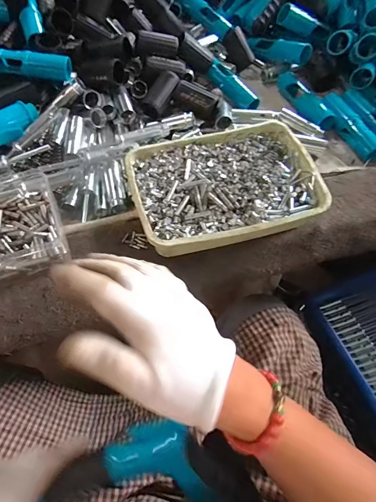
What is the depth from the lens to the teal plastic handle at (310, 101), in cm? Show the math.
Edges: (277, 78), (335, 129)
Actual size across the line of sight ~ 12.0 cm
Size in the image = sqrt((335 - 277)**2 + (129 - 78)**2) = 77 px
Focal length ~ 320 px
Depth = focal length * actual size / size in the image = 320 * 12.0 / 77 = 49.9 cm
